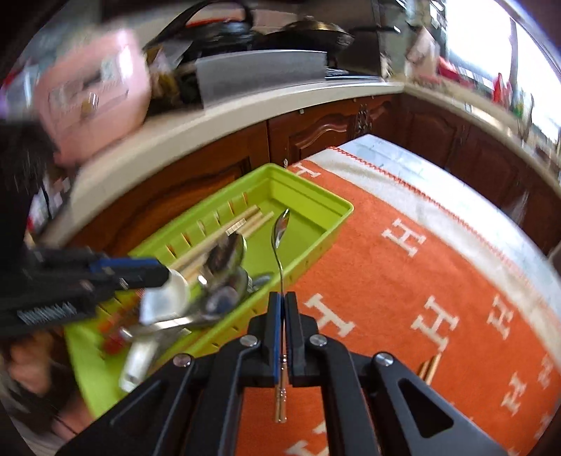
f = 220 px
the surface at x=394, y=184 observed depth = 291 mm
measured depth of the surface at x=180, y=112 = 306 mm
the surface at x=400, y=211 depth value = 253 mm
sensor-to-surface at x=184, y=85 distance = 285 mm
